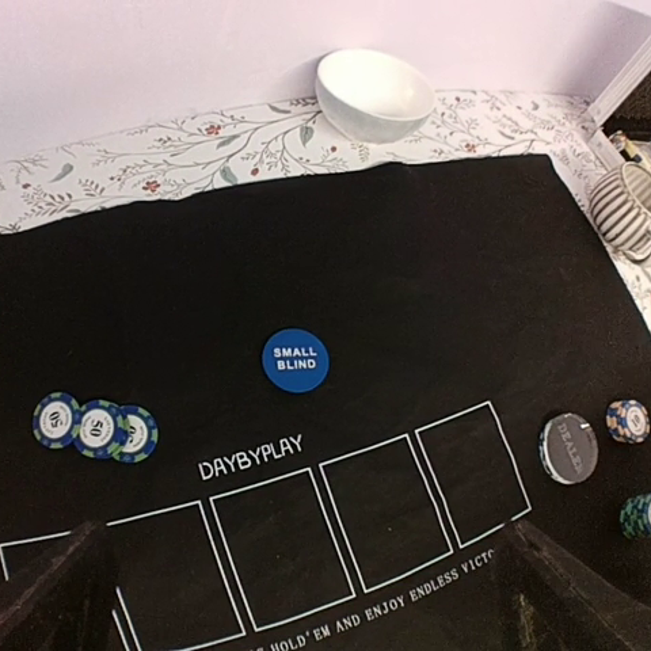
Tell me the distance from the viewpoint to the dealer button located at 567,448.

Around 33.3 centimetres

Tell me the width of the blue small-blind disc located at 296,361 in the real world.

Around 4.8 centimetres

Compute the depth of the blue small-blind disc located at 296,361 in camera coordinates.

Around 33.3 centimetres

